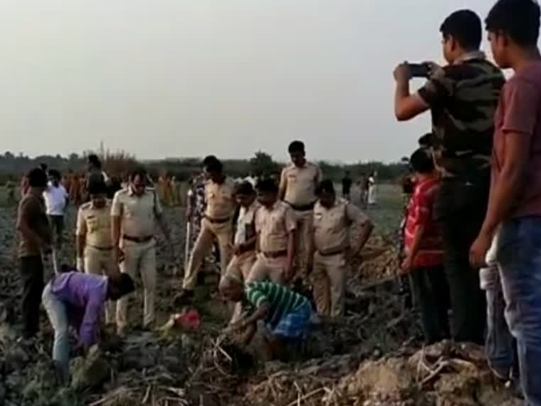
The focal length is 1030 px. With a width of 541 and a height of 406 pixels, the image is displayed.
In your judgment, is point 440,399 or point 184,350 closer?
point 440,399

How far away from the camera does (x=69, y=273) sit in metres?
7.95

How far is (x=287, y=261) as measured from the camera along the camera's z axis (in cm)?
984

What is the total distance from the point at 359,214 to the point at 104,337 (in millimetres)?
3032

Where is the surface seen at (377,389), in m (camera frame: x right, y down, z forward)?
(0.56, 0.98, 5.49)

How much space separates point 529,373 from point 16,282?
1157cm

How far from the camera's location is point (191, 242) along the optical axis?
1500 cm

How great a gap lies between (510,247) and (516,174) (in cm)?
34

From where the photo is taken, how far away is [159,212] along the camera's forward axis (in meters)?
10.7

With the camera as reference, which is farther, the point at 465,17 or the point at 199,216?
the point at 199,216

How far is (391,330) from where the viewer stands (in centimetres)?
929

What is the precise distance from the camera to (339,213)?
400 inches

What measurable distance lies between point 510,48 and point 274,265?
18.1ft

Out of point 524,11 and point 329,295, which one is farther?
point 329,295

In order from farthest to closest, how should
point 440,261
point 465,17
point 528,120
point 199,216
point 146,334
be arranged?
1. point 199,216
2. point 146,334
3. point 440,261
4. point 465,17
5. point 528,120

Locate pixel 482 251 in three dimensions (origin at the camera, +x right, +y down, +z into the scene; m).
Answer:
(0.92, 0.21, 4.55)

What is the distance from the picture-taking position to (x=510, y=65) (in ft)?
15.3

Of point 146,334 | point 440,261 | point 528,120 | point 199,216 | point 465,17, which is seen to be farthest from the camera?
point 199,216

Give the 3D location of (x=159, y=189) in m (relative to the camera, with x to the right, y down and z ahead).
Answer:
(-3.66, -0.46, 34.01)

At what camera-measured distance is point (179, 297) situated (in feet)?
41.5

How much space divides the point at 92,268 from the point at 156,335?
130 centimetres

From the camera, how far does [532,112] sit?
4.42 meters

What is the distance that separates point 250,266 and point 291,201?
39.3 inches
